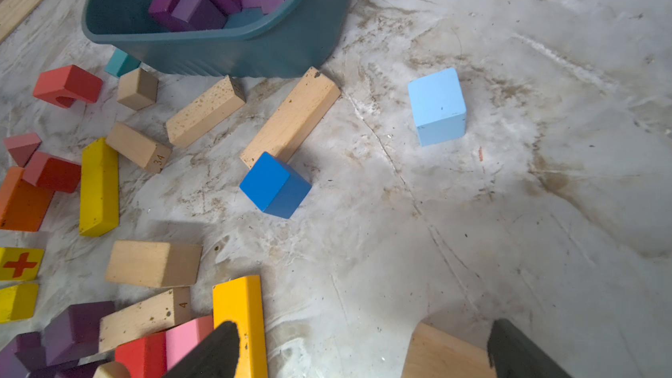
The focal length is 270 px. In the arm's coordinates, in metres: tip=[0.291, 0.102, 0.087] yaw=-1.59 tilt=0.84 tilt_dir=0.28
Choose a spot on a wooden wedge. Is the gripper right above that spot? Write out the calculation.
Wooden wedge: pixel (443, 362)
Spot straight below the gripper: (404, 313)
Error right in the image: about 0.023 m
Error up in the image: about -0.016 m
Image right, in the arm's axes = (cos(yaw), sin(yaw)) = (cos(-1.59), sin(-1.59)) = (-0.019, -1.000)
Image up, in the arm's axes = (-sin(yaw), cos(yaw)) = (1.000, -0.019)
Move = error right * image right + error up * image up = 0.023 * (-0.019, -1.000) + (-0.016) * (1.000, -0.019) = (-0.016, -0.023) m
Goal = tip + move = (0.291, 0.102) + (-0.016, -0.023) = (0.275, 0.079) m
Length of the move = sqrt((-0.016)^2 + (-0.023)^2) = 0.028 m
Lined up (within 0.02 m)? 0.028 >= 0.02, so no
